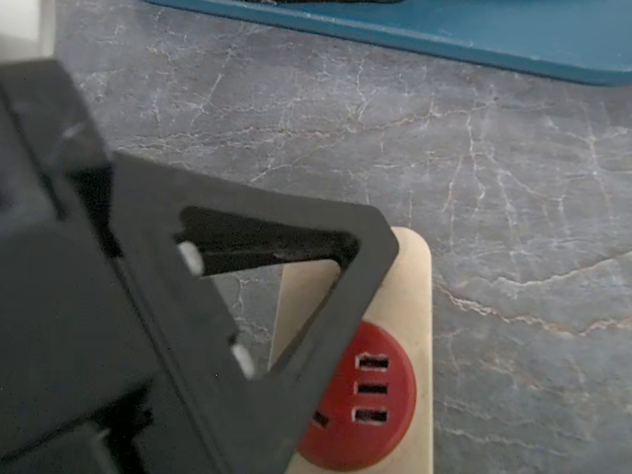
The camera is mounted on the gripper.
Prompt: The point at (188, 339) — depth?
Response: The camera is separated from the point at (188, 339) by 8.2 centimetres.

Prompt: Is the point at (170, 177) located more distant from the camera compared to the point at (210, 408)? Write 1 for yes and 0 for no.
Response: 1

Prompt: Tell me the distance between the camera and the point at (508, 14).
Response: The point at (508, 14) is at a depth of 21.9 centimetres.

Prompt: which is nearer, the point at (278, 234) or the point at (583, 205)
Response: Between the point at (278, 234) and the point at (583, 205), the one more in the foreground is the point at (278, 234).

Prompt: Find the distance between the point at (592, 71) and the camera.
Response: Relative to the camera, the point at (592, 71) sits at a depth of 18.1 centimetres.

